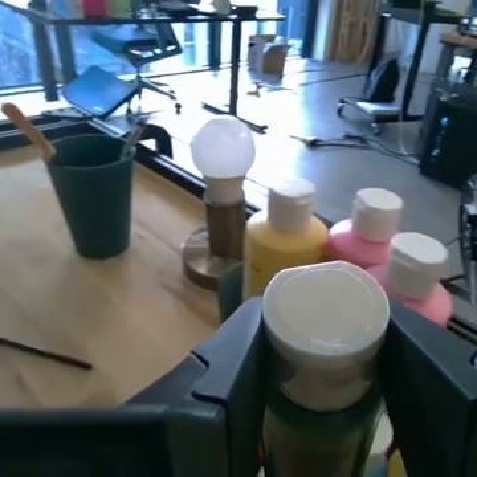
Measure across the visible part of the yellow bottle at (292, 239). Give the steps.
Actual size ≈ 4.8 cm
Endpoints: (245, 239), (326, 239)
Size in pixels = 326 - 245 = 81 px
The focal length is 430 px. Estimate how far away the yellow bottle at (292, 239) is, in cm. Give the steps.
Depth = focal length · actual size / size in pixels = 430 · 4.8 / 81 = 25.5 cm
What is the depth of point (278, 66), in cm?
452.6
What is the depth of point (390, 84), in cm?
363.0
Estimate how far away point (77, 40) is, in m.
3.343
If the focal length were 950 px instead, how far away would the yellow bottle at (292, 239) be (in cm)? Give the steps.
Depth = focal length · actual size / size in pixels = 950 · 4.8 / 81 = 56.3 cm
